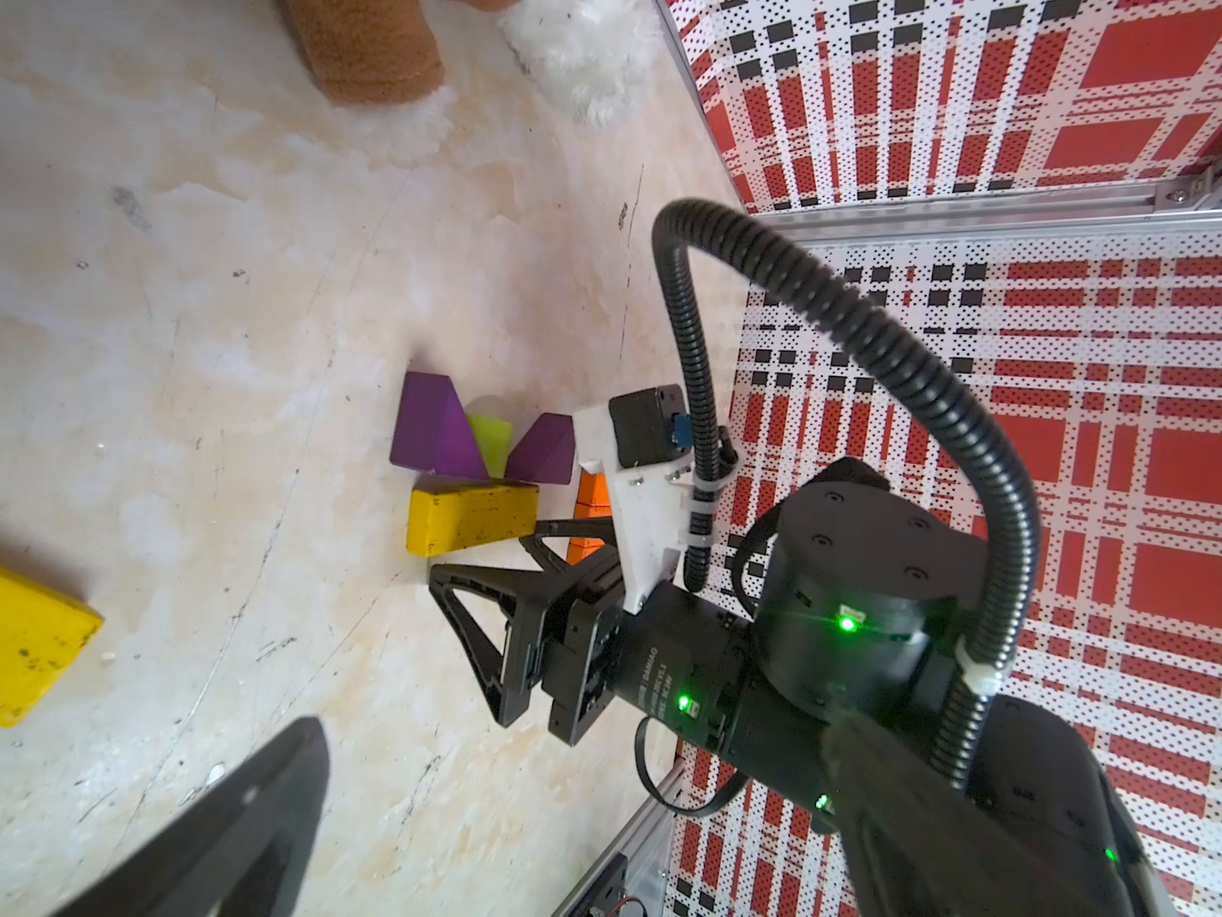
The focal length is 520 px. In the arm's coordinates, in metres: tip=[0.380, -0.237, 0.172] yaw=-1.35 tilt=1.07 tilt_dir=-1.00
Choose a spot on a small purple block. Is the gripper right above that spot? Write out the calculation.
Small purple block: at (433, 447)
Where the gripper would land: (178, 576)
Error right in the image ≈ 0.090 m
Error up in the image ≈ 0.032 m
Image right, in the arm's axes = (cos(yaw), sin(yaw)) = (cos(-1.35), sin(-1.35)) = (0.219, -0.976)
Image up, in the arm's axes = (-sin(yaw), cos(yaw)) = (0.976, 0.219)
Move = error right × image right + error up × image up = 0.090 × (0.219, -0.976) + 0.032 × (0.976, 0.219) = (0.051, -0.081) m
Goal = tip + move = (0.380, -0.237) + (0.051, -0.081) = (0.431, -0.318) m
Distance to move = √(0.051² + (-0.081)²) = 0.096 m
Lined up (within 0.02 m)? 0.096 ≥ 0.02, so no
